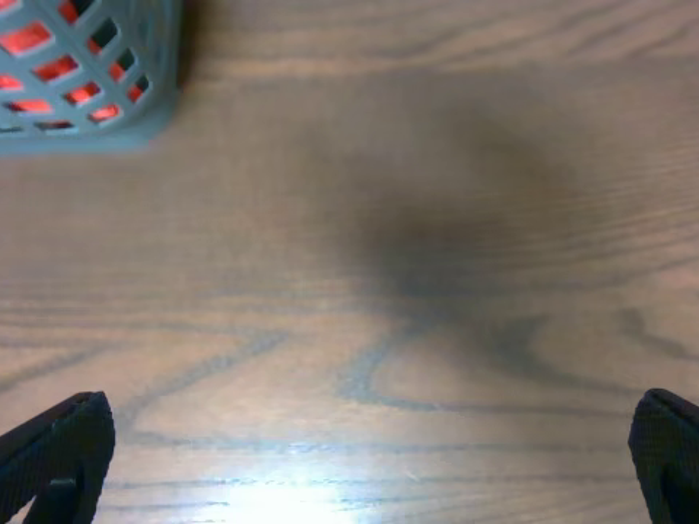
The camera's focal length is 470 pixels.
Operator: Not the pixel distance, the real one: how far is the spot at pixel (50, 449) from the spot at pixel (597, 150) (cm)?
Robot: 33.1
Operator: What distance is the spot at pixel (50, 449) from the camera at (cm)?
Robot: 7.7
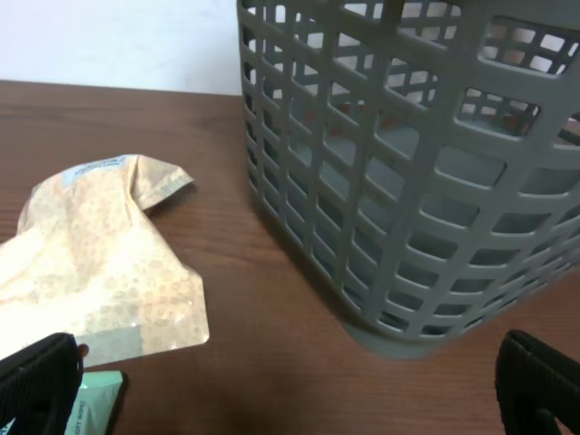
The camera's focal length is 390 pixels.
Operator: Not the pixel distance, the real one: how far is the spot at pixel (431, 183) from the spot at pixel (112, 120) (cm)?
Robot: 44.7
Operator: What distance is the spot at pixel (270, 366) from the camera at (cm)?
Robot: 25.8
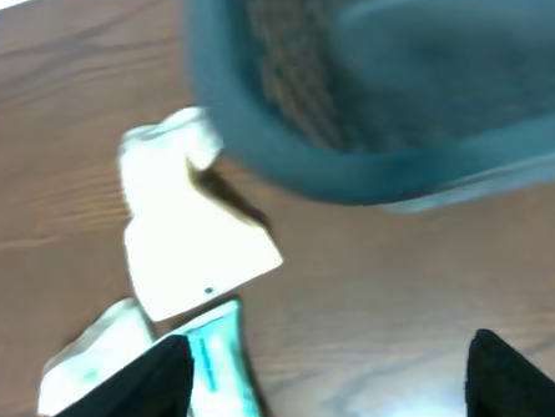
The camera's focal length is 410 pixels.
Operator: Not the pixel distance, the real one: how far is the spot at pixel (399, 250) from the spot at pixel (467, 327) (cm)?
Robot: 9.3
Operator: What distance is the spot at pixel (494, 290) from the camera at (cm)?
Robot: 35.7
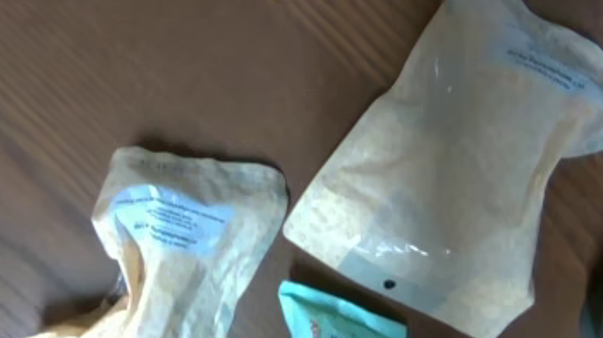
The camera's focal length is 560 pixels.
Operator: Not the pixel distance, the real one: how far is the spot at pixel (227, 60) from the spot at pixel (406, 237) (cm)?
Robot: 16.4
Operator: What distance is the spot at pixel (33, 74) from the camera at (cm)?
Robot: 36.1
